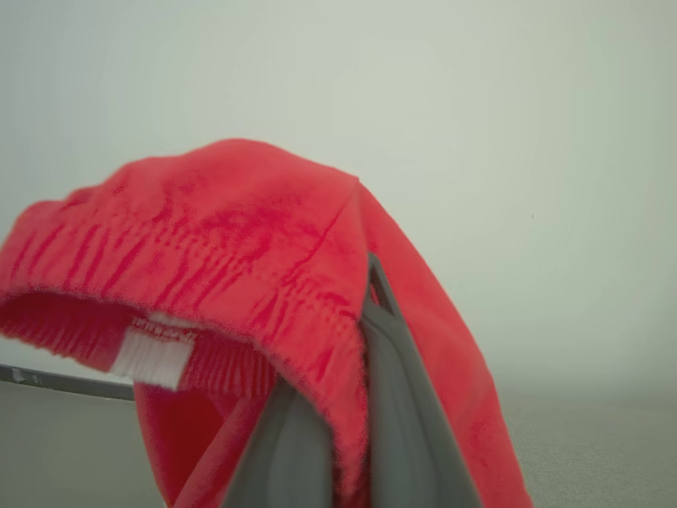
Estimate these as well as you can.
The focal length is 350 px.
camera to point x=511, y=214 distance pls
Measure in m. ~0.693 metres
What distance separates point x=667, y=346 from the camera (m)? ~0.824 metres
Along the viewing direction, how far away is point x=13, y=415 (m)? ~0.764 metres
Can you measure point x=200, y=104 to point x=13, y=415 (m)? ~0.827 metres
